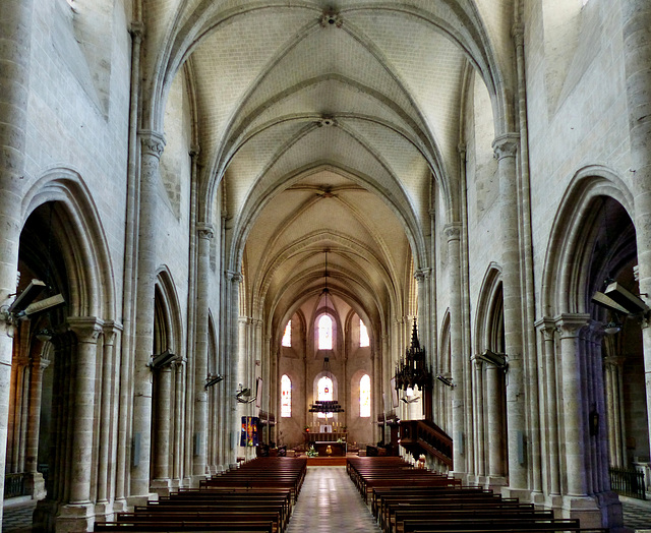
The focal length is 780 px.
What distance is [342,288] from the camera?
57219mm

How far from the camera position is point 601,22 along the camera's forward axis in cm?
1404

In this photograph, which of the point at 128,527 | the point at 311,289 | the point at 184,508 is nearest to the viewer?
the point at 128,527

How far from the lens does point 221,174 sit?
26.8 m

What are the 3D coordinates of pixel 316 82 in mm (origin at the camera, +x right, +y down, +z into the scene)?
(-307, -6516, 27531)

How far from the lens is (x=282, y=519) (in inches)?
614

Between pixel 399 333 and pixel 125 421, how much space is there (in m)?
27.5

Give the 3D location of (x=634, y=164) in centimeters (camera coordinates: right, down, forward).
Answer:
(436, -144, 1096)

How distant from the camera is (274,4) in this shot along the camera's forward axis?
22.0 metres

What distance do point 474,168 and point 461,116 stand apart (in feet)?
7.46

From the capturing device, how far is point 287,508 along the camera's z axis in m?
18.0

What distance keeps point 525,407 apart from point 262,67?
45.0ft

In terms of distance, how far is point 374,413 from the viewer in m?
59.1

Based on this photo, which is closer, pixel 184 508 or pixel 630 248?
pixel 184 508

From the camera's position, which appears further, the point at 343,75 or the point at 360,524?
the point at 343,75

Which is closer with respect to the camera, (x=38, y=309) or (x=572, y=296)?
(x=38, y=309)

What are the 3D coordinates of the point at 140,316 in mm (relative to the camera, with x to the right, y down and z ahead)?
(-4187, 1142, 17594)

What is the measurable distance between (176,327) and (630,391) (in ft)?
51.6

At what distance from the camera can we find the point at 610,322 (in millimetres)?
12719

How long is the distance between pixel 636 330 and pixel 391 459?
45.2 feet

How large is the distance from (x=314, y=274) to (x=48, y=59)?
40853 millimetres

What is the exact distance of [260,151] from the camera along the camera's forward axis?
31.4m

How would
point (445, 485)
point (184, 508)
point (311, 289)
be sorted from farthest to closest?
point (311, 289)
point (445, 485)
point (184, 508)
